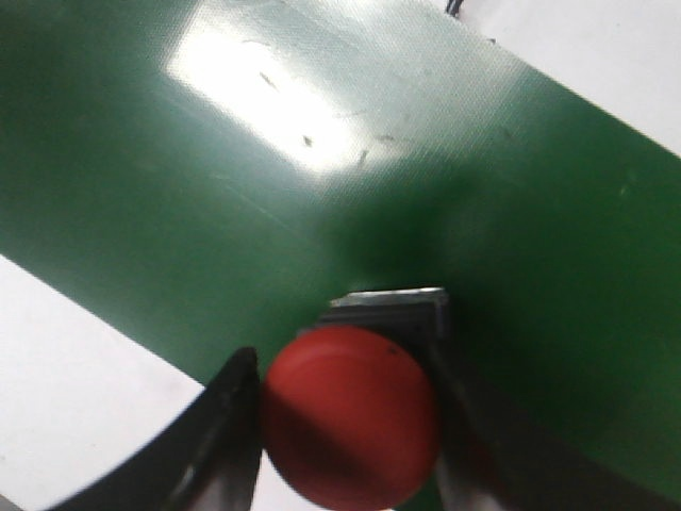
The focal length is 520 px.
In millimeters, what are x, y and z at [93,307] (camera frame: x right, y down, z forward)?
(-86, 23, 186)

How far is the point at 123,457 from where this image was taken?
0.267 meters

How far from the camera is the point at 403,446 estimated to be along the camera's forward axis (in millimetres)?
92

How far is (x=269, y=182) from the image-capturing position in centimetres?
17.6

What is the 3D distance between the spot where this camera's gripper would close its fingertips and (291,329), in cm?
6.6

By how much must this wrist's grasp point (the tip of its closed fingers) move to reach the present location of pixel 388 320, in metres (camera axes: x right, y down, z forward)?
(0.008, -0.015, -0.001)

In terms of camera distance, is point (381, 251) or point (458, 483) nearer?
point (458, 483)

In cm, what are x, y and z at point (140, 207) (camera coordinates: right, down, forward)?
(-6.8, -1.2, 18.1)

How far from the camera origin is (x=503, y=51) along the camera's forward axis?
166 millimetres

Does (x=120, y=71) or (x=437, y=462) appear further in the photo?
(x=120, y=71)

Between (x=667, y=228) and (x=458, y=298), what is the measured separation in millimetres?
68

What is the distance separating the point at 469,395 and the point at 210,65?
137 millimetres

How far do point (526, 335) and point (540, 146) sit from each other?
61 mm

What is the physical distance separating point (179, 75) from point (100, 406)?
0.582 ft

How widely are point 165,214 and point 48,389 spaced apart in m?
0.148

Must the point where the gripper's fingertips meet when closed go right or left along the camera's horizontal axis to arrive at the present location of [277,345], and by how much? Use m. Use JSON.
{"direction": "left", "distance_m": 0.024}

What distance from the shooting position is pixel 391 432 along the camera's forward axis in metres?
0.093

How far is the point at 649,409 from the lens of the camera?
0.172m

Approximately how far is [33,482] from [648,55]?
1.176 feet

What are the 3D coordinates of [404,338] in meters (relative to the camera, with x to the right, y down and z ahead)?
(0.015, 0.021, 0.114)

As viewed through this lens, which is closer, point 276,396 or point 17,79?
point 276,396

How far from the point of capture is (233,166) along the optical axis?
0.177m

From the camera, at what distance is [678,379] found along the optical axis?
0.170m

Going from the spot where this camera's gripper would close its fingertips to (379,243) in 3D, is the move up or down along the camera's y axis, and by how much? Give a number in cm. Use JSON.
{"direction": "up", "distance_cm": 3.2}

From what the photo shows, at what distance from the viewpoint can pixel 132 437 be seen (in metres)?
0.266
